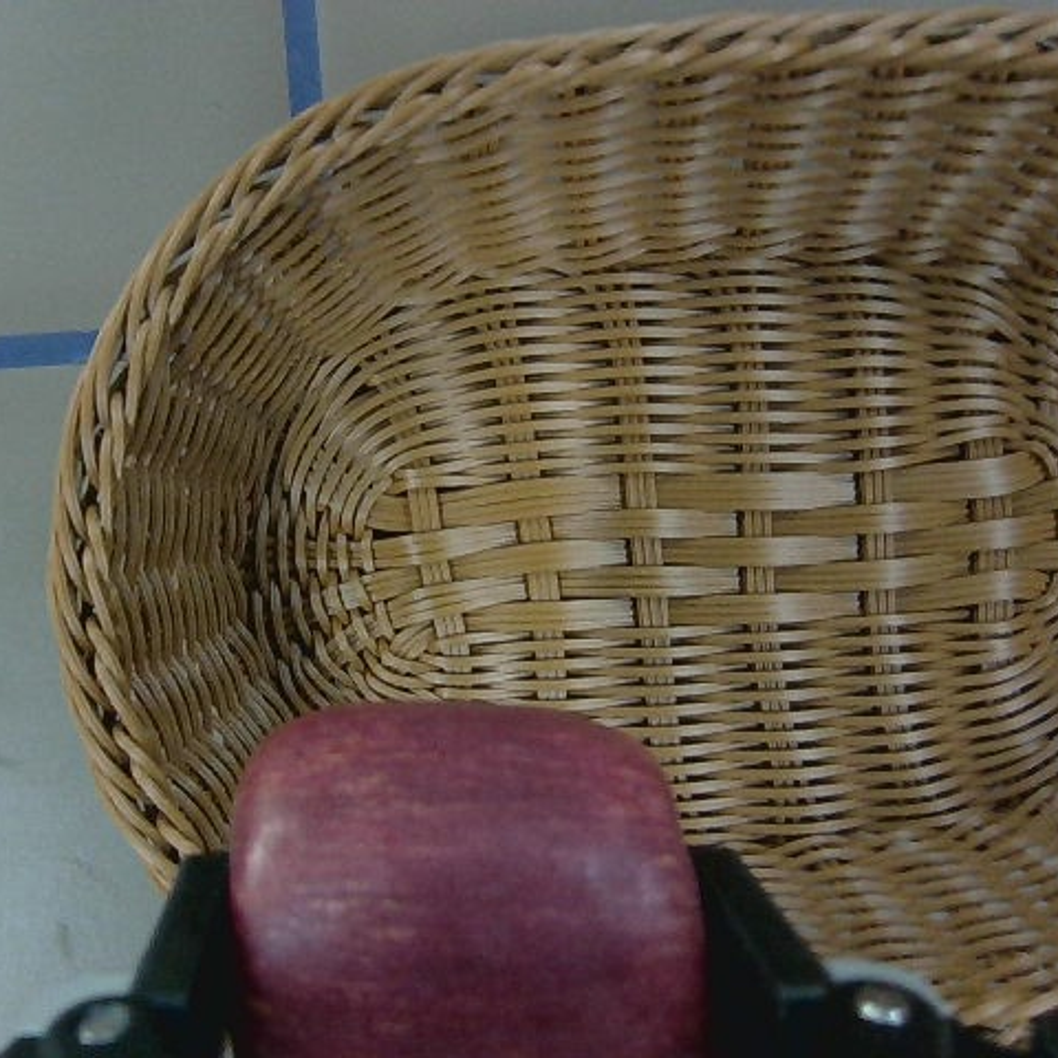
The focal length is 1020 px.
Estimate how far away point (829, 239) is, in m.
0.283
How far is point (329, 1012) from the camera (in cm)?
13.2
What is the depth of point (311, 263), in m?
0.259
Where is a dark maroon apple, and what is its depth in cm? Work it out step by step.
Pixel: (461, 880)
Endpoints: (232, 880), (695, 880)
Size in pixels = 695 − 232 = 463 px
Real size ≈ 6.3 cm
Depth = focal length × real size / size in pixels = 1020 × 6.3 / 463 = 13.9 cm
